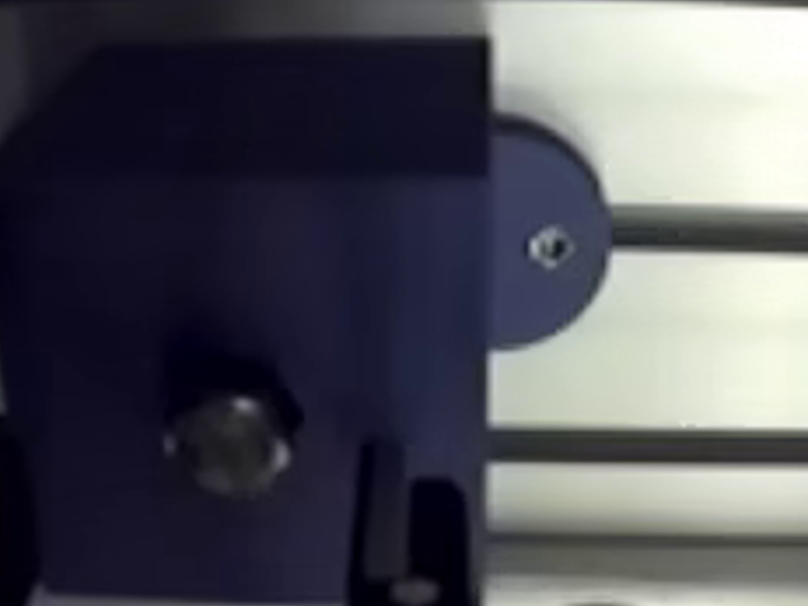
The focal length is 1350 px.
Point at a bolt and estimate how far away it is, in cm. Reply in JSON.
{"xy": [229, 436], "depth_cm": 18.8}
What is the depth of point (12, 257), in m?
0.186
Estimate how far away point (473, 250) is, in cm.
18.5
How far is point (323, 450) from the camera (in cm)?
19.8
